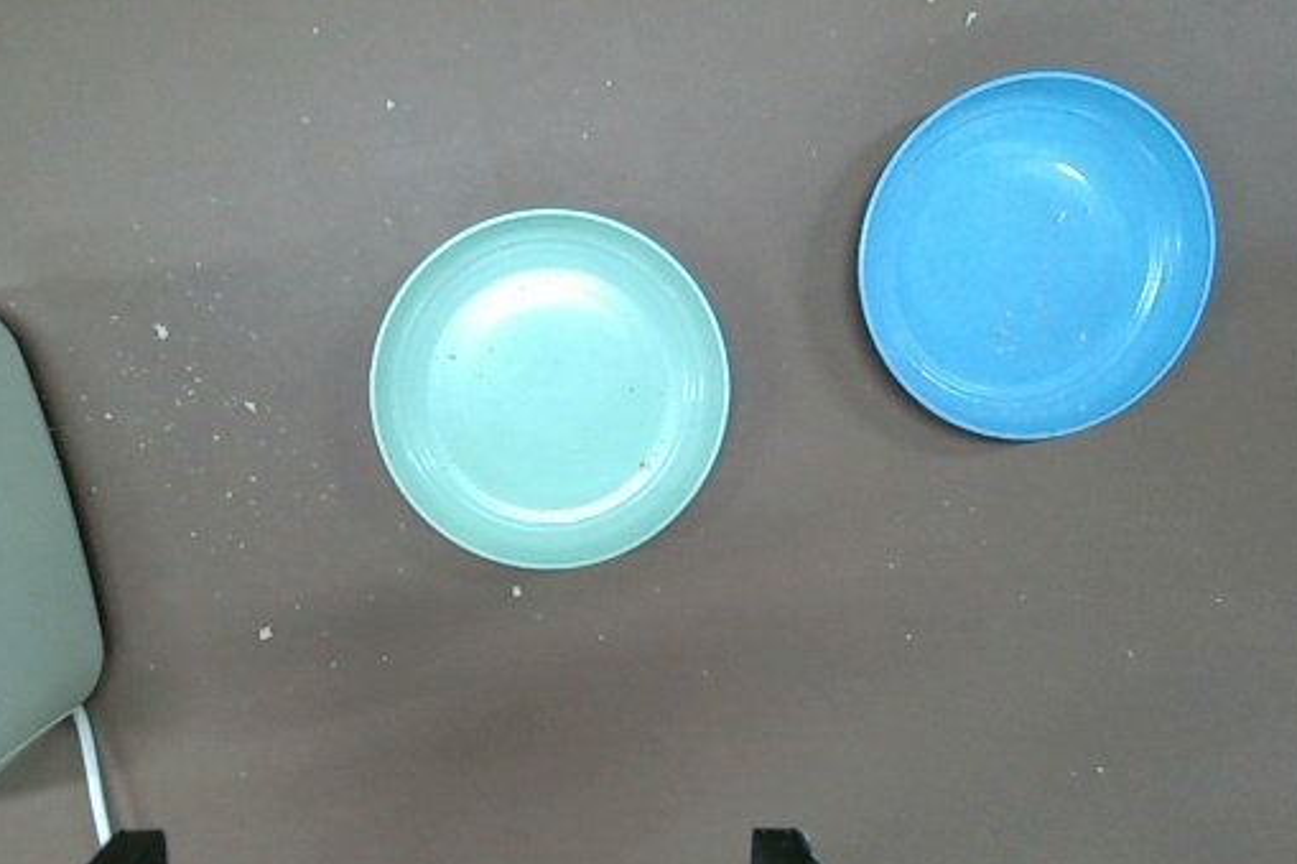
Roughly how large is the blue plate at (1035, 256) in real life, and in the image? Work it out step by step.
Physical size ~ 19.8 cm
Edges: (953, 422), (1120, 87)
Apparent size = sqrt((1120 - 953)**2 + (422 - 87)**2) = 374 px
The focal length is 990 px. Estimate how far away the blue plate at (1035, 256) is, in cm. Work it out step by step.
Depth = focal length * physical size / apparent size = 990 * 19.8 / 374 = 52.4 cm
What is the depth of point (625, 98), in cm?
54.2
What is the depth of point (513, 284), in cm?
55.0
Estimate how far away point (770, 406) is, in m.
0.566
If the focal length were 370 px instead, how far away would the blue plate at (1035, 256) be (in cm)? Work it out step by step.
Depth = focal length * physical size / apparent size = 370 * 19.8 / 374 = 19.6 cm
